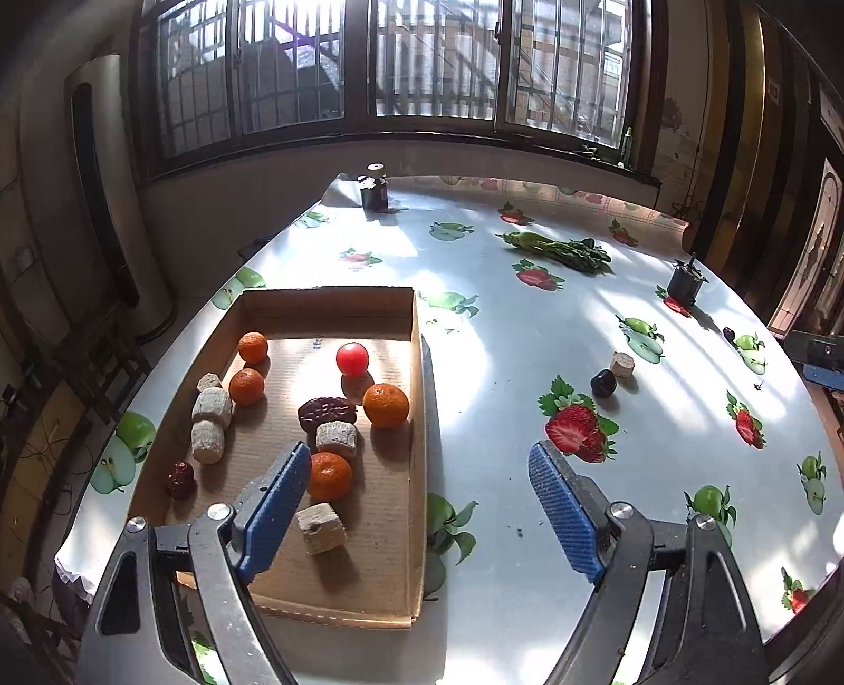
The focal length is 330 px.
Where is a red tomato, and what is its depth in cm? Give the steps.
Location: (353, 358)
Edges: (352, 342), (352, 376)
Size in the image = 376 - 342 = 34 px
Actual size ~ 2.9 cm
Depth = focal length * actual size / size in the image = 330 * 2.9 / 34 = 28.1 cm
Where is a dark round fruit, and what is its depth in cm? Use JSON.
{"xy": [180, 479], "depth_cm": 18.3}
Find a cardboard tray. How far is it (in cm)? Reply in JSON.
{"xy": [367, 584], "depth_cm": 16.2}
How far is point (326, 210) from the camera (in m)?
0.604
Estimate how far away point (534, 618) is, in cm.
14.4
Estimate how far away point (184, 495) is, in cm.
18.4
